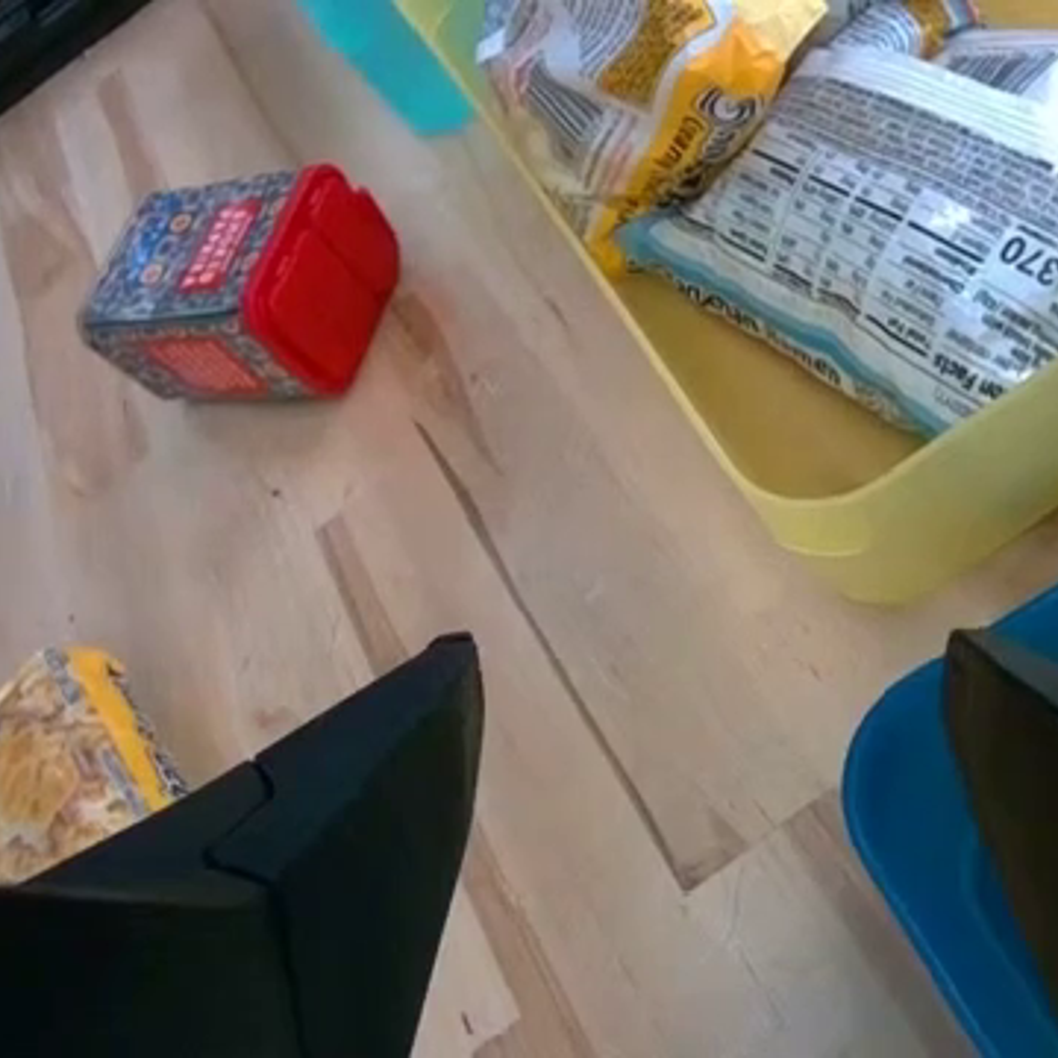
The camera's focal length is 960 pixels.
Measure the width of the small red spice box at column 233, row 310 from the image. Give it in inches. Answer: 3.8 inches
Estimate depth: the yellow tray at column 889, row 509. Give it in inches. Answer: 6.5 inches
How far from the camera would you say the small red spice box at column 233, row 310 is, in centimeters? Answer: 28.1 centimeters
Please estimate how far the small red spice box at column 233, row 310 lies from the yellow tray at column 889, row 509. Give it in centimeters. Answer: 21.0 centimeters
